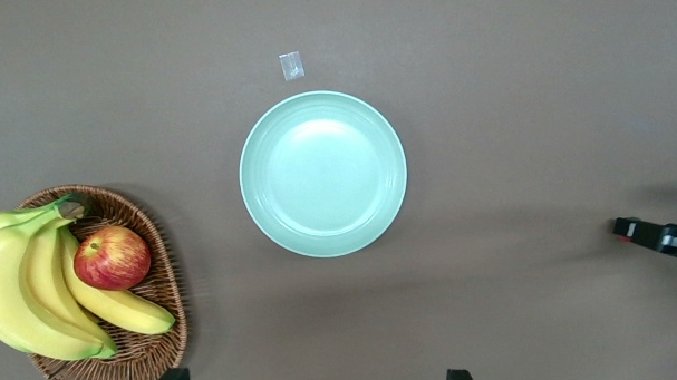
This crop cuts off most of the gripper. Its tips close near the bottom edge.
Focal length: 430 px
Query: Is the mint-green plate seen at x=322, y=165 within 4.5 cm of the gripper's line of approach?
Result: no
Query: Which way and how far, horizontally and vertically, to line the fingers up with the small pale scrap in cm?
Result: Lining up the fingers on the small pale scrap means moving them 5.5 cm to the left and 20.9 cm up.
Query: how far do I still have to push forward to be even with the mint-green plate
(in cm)
Result: Looking down the gripper's axis, the fingertips are behind the mint-green plate by 37.5 cm.
